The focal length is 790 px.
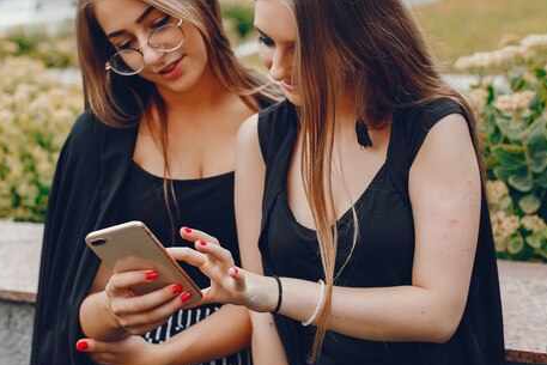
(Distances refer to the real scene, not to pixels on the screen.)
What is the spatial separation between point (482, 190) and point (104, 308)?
1007 mm

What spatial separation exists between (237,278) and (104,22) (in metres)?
0.96

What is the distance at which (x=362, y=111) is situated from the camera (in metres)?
1.78

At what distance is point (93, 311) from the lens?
2.13 metres

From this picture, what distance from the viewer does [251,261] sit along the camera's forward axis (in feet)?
6.45

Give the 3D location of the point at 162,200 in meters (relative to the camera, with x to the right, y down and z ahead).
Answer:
(-0.32, 0.05, 2.26)

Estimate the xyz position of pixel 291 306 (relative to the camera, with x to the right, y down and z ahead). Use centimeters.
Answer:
(4, 26, 167)

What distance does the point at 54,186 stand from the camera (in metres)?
2.36

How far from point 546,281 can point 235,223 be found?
0.99 metres

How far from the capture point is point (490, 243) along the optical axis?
1.79 metres

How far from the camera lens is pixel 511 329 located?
217 centimetres

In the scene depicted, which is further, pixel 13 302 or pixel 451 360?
pixel 13 302

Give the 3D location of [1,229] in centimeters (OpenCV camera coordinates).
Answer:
(-114, 20, 332)

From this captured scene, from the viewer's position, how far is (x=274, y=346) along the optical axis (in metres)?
1.96

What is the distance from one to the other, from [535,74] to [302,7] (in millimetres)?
1683

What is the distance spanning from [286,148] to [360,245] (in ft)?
1.07

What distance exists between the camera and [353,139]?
184 cm

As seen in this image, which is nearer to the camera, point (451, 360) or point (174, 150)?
point (451, 360)

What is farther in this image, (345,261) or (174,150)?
(174,150)

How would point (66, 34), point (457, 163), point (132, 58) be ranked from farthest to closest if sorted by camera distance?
point (66, 34), point (132, 58), point (457, 163)

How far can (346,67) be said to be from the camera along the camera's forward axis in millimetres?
1721

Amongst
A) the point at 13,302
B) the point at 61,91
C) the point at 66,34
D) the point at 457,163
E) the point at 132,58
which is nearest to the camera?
the point at 457,163

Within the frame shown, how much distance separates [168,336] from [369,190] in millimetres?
846
